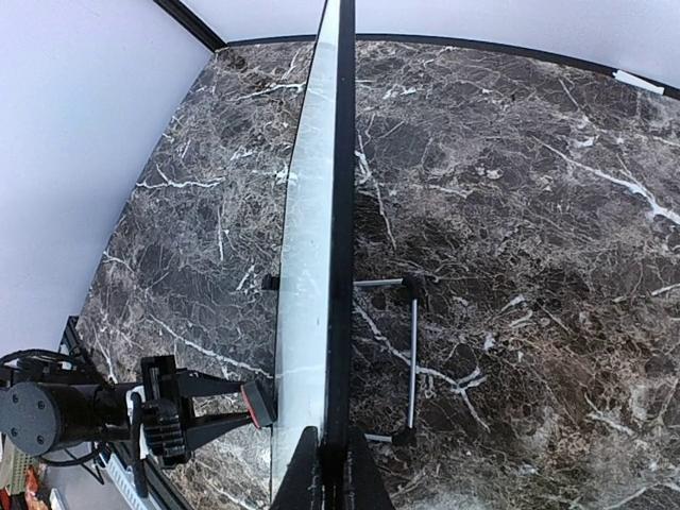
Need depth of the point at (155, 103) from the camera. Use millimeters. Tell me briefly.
Looking through the camera, the point at (155, 103) is about 696mm away.
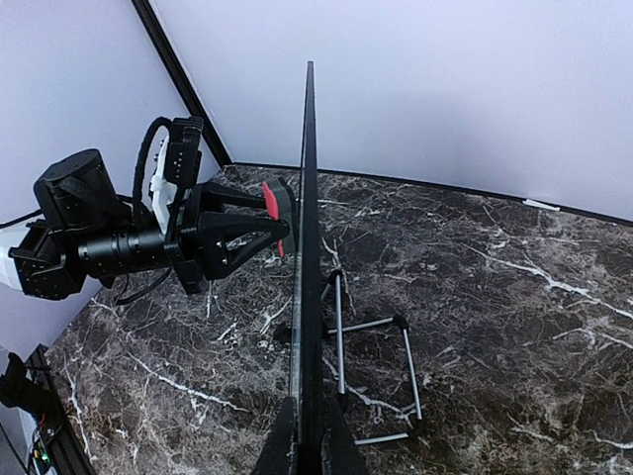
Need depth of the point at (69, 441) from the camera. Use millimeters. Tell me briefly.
Looking through the camera, the point at (69, 441) is about 405mm away.
